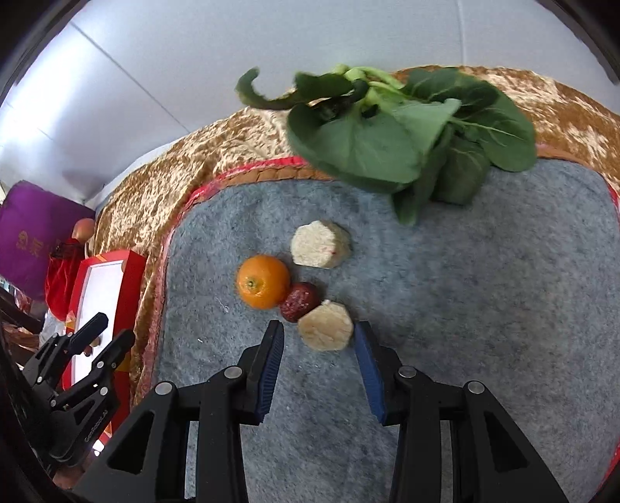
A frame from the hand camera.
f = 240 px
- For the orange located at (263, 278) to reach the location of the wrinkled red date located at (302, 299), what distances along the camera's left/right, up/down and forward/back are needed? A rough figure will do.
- 1 in right, then 0 in down, then 0 in back
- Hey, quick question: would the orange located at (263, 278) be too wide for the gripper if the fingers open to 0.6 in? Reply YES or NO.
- YES
